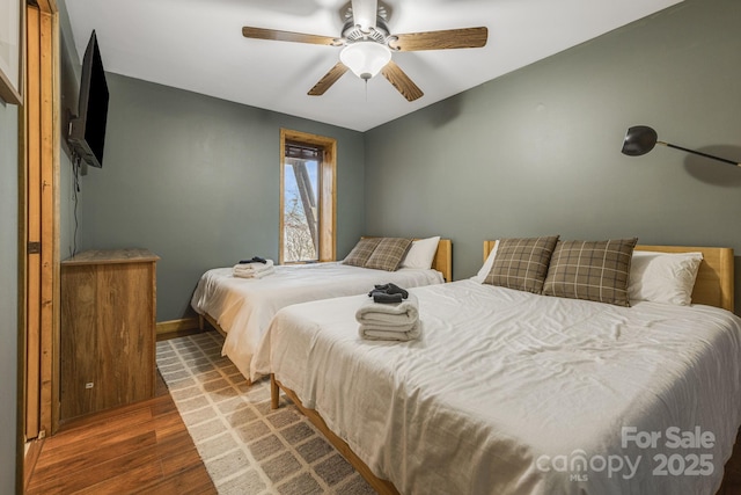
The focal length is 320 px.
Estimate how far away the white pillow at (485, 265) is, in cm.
266.0
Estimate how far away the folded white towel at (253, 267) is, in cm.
295.1
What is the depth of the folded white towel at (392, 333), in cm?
126.6
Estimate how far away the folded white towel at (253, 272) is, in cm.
287.1
